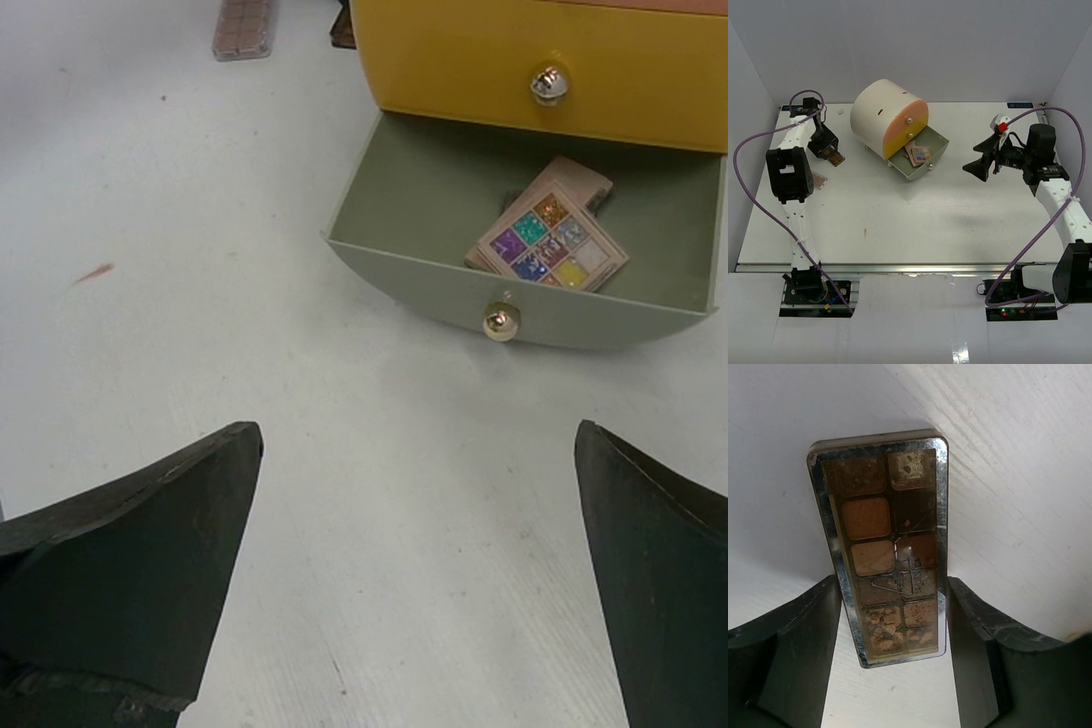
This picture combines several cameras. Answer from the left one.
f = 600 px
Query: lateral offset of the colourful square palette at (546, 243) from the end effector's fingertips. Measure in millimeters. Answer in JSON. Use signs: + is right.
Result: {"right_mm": 71}
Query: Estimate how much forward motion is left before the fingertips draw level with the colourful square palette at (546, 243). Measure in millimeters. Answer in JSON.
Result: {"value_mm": 219}
